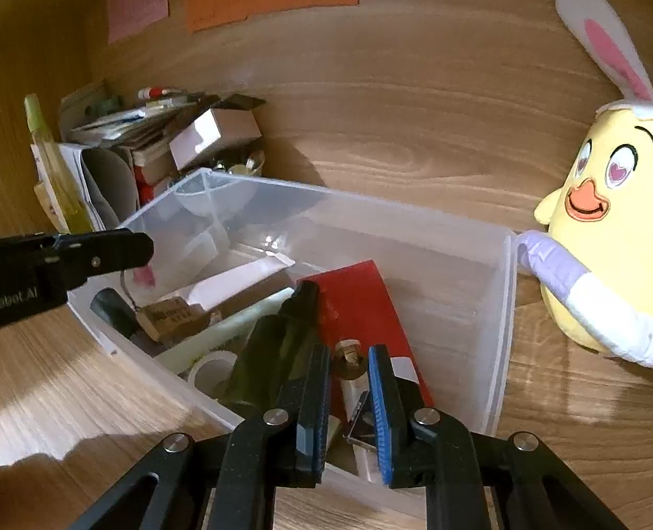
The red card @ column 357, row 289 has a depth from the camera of 21 centimetres.
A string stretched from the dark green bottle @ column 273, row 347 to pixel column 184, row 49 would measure 37 centimetres.
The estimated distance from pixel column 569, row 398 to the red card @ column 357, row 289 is 16 centimetres.
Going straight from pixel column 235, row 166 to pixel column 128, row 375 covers 22 centimetres.
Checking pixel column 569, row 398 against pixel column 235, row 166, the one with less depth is pixel column 569, row 398.
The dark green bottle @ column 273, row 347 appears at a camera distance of 15 centimetres.
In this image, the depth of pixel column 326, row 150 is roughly 32 centimetres.
